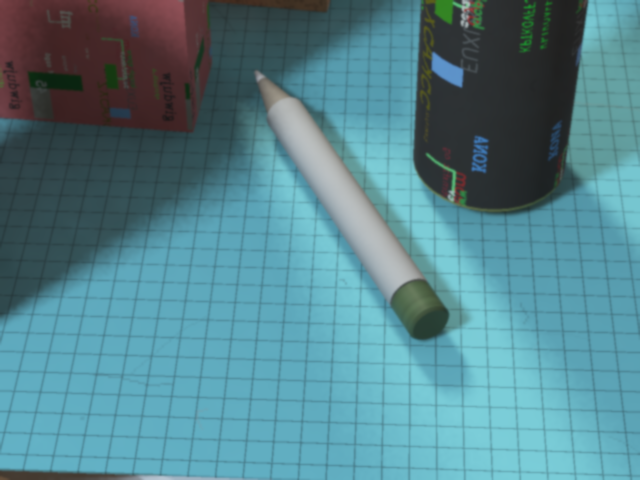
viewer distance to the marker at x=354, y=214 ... 52.6 cm
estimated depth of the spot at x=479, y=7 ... 48.5 cm
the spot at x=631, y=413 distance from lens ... 48.3 cm
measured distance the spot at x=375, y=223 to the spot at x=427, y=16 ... 6.9 cm
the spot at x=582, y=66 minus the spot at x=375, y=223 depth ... 8.2 cm
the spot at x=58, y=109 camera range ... 57.5 cm
